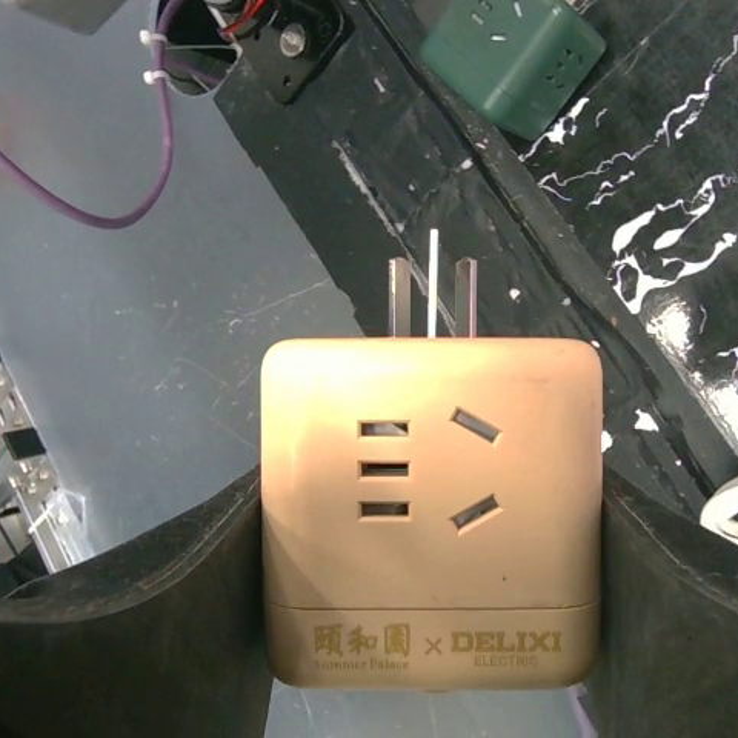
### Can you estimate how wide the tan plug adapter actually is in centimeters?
About 5.4 centimetres.

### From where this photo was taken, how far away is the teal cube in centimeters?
About 28.7 centimetres.

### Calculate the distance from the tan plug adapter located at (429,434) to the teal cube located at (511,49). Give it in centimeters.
About 23.8 centimetres.

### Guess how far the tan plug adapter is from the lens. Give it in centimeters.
About 10.5 centimetres.

